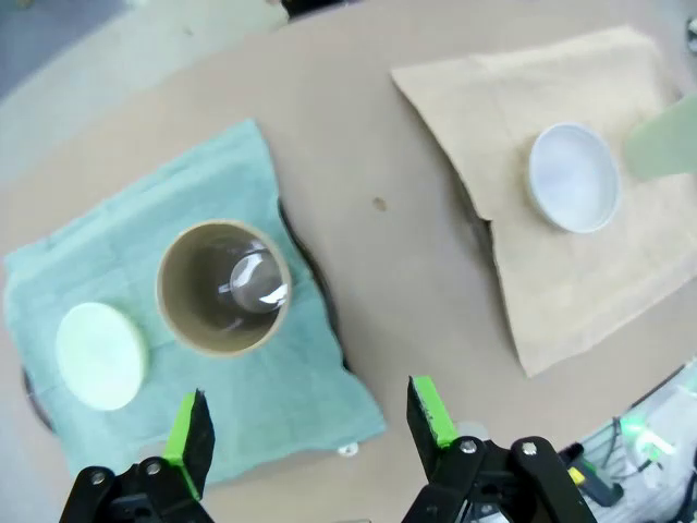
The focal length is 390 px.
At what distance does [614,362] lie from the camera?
40.1 centimetres

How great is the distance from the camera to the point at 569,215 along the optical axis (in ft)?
1.204

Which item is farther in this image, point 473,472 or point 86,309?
point 86,309

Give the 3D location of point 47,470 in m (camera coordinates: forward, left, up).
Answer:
(0.414, 0.434, -0.297)

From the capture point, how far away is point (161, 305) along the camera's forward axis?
23.8 centimetres

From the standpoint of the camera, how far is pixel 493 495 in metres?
0.087

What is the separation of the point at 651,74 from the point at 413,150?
392 mm

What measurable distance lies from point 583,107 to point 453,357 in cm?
33.9

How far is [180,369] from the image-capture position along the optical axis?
1.311 ft

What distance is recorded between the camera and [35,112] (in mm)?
1315

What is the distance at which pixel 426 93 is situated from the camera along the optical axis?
399 mm

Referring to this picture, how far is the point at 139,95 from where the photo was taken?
1.327 ft

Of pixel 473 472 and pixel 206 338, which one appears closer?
pixel 473 472

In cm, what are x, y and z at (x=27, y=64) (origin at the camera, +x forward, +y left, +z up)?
(132.2, 155.8, 102.0)

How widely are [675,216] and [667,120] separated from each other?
16.7 cm

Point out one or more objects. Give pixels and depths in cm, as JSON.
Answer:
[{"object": "mint bowl", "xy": [101, 355], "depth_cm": 37.9}, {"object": "brown cup", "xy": [223, 286], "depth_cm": 39.5}, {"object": "white bowl", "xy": [574, 178], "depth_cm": 37.7}]

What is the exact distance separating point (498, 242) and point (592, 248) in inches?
4.95

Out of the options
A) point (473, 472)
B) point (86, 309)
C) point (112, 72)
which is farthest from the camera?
point (112, 72)
